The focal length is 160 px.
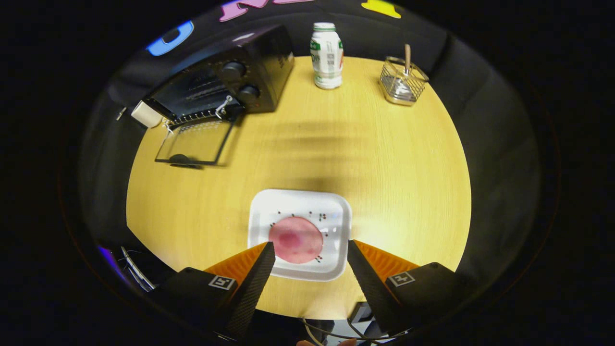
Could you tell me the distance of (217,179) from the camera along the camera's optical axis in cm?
27.9

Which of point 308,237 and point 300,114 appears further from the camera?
point 300,114

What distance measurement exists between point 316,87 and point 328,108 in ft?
0.283

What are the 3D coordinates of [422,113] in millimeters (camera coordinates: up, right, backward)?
(170, 246, -257)

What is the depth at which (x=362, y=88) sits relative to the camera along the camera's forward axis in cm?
29.0

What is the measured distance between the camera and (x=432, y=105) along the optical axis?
260 millimetres

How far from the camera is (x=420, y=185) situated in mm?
227

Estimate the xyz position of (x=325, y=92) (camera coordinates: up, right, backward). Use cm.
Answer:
(21.7, 2.9, -29.4)

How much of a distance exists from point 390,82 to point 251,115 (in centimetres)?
31.7

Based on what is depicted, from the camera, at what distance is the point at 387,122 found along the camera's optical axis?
26.0cm

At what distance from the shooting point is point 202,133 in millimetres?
307

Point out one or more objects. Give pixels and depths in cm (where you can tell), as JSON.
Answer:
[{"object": "white square plate", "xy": [330, 245], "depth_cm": 22.5}, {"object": "green cap", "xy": [325, 27]}, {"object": "small white block", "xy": [146, 114]}, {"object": "round wooden table", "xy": [384, 158], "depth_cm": 24.6}, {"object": "wire basket", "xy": [402, 81]}, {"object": "black toaster oven", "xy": [226, 79], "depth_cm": 17.7}]

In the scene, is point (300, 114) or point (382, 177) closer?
point (382, 177)

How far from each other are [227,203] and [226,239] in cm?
8.0

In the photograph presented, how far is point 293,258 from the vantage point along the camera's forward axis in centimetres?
21.9

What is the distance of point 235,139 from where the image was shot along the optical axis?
0.291 m

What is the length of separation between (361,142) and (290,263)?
0.261 metres
